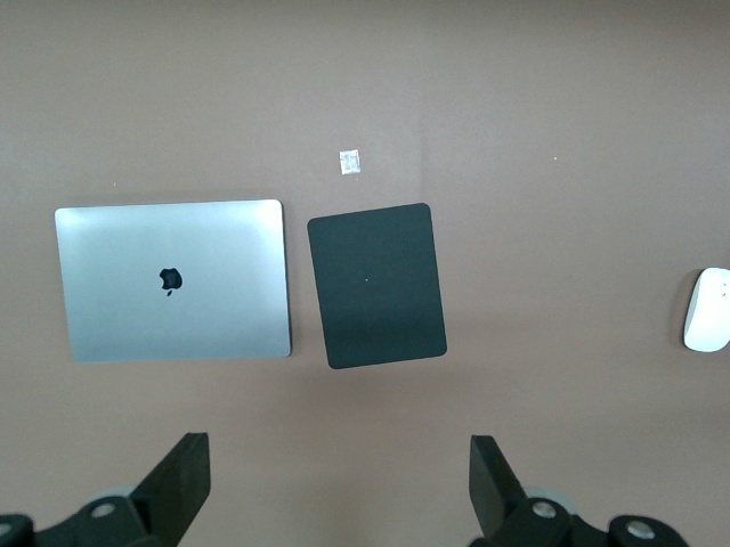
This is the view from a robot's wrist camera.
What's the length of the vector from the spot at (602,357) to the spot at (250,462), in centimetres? 51.2 cm.
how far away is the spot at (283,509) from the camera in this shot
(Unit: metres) 0.635 m.
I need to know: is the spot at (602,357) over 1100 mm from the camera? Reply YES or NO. NO.
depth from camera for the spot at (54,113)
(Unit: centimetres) 57.4 cm.
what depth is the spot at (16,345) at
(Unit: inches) 24.2 in.
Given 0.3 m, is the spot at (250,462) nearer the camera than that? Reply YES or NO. NO.
